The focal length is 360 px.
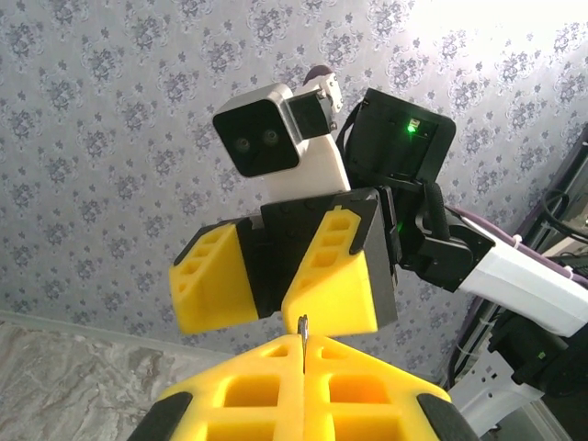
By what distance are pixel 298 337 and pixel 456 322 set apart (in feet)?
2.755

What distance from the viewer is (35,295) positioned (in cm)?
72.8

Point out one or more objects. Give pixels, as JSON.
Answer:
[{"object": "keyring", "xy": [302, 329]}]

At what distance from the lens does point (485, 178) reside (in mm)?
677

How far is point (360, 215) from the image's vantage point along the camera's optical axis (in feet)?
0.543

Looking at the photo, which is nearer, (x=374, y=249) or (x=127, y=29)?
(x=374, y=249)

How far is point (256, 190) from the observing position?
2.172ft

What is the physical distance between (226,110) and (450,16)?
1.740 ft

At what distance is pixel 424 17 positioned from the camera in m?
0.556

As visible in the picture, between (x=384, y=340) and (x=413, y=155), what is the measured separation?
2.163 ft

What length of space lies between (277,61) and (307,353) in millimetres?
569

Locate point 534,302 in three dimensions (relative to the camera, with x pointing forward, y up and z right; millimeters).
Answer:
(346, -79, 229)

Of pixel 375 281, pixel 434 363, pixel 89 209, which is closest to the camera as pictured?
pixel 375 281

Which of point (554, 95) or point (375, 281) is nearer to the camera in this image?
point (375, 281)

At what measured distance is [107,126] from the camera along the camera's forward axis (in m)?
0.599

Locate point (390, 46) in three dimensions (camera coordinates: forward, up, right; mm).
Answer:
(571, 278, 146)

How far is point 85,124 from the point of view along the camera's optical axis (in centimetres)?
59.5

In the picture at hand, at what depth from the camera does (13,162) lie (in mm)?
613
